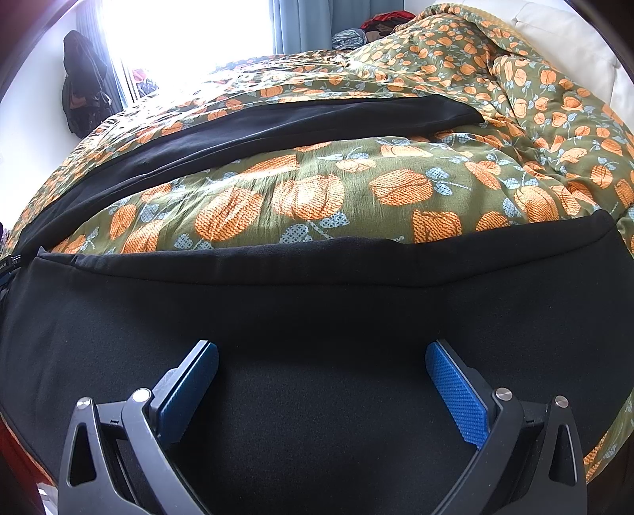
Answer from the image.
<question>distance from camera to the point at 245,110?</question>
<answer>30.7 cm, roughly.</answer>
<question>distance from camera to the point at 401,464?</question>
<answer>7.1 cm, roughly.</answer>
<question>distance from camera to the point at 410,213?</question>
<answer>13.2 cm, roughly.</answer>
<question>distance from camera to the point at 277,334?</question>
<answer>11.1 cm, roughly.</answer>
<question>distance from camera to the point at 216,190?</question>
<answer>16.8 cm, roughly.</answer>
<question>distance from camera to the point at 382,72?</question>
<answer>45.1 cm, roughly.</answer>
